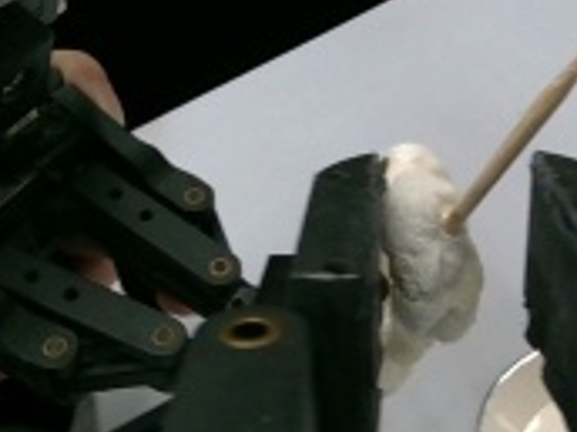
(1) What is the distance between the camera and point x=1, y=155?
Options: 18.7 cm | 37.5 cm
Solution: 18.7 cm
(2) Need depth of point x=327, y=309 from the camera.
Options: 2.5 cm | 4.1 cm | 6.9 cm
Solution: 6.9 cm
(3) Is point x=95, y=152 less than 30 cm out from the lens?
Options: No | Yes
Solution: Yes
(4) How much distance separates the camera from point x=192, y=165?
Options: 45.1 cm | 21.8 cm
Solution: 45.1 cm
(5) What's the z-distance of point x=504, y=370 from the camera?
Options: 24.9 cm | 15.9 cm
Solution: 24.9 cm
